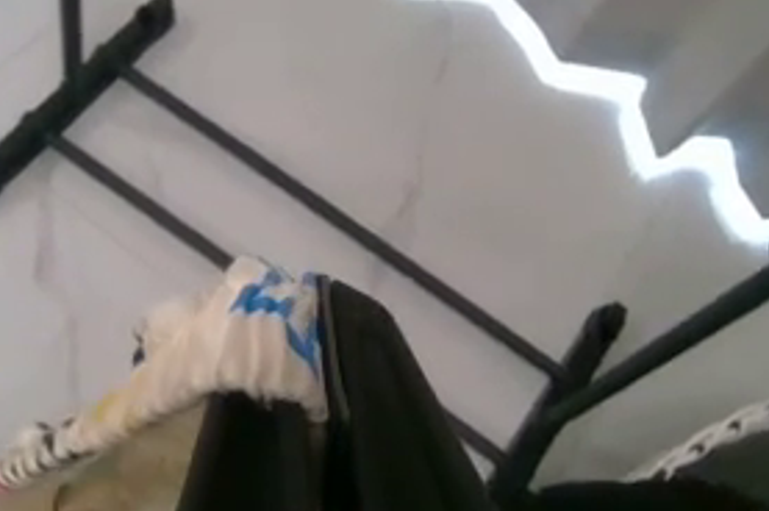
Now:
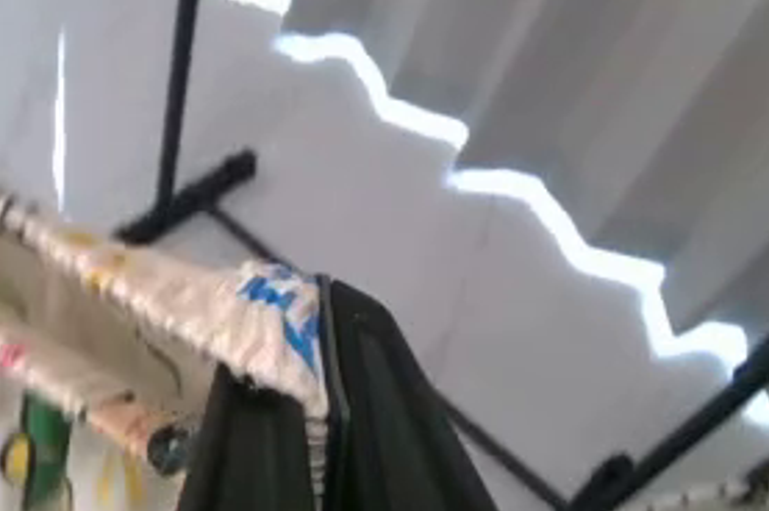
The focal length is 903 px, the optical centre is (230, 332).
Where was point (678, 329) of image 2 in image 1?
[663, 147]
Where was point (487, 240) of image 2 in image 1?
[446, 64]
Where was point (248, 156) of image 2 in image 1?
[163, 1]
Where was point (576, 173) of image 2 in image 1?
out of view
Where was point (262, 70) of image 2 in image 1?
out of view
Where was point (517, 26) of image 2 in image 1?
out of view
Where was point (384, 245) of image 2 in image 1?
[334, 85]
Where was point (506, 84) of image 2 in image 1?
out of view
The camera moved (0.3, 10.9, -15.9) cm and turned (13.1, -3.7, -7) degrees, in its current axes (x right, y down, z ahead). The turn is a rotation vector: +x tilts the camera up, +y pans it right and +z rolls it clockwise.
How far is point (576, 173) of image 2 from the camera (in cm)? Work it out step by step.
Match in image 1: out of view, so can't triangulate
Depth by eye ≈ 143.4 cm
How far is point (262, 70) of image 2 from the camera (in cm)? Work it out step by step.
Match in image 1: out of view, so can't triangulate
Depth by eye ≈ 159.1 cm
